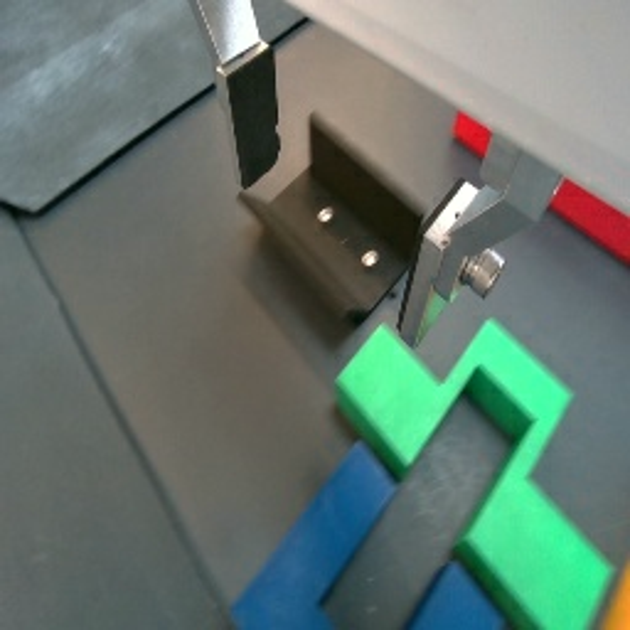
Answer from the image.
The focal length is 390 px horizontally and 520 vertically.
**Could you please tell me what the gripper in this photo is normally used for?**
It is normally used for grasping and moving objects.

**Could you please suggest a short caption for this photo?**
Gripper above a bracket and coloured blocks

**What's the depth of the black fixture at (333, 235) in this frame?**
around 325 mm

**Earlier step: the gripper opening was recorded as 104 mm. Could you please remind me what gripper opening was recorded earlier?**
104 mm

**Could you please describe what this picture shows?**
A gripper's two metal fingers are above a dark surface holding a black channel-shaped bracket with two screws, alongside green, blue and red block-like pieces.

